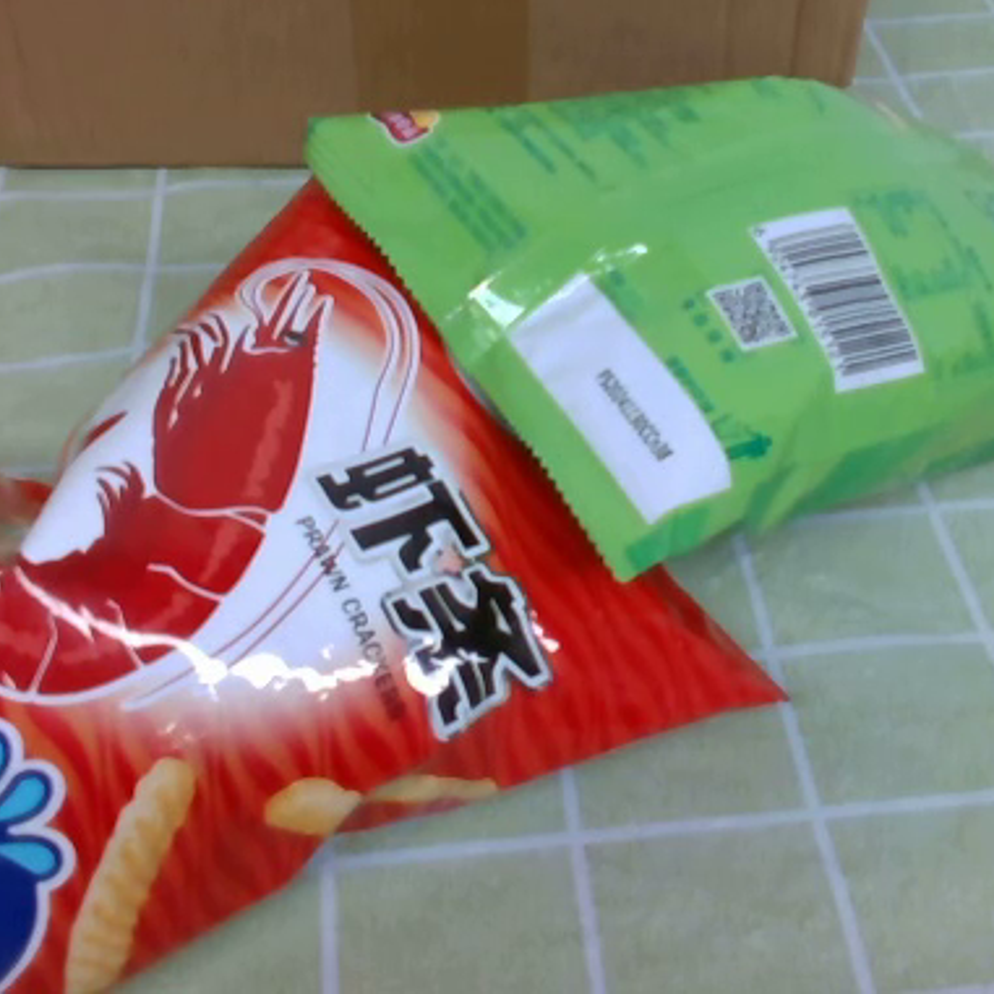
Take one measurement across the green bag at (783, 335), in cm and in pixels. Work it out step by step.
Actual size ≈ 10.0 cm
Opposite edges: (710, 87), (833, 505)
Apparent size = √((833 - 710)² + (505 - 87)²) = 436 px
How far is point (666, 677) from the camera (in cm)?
32.5
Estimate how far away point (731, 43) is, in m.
0.475
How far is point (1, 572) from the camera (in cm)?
26.6
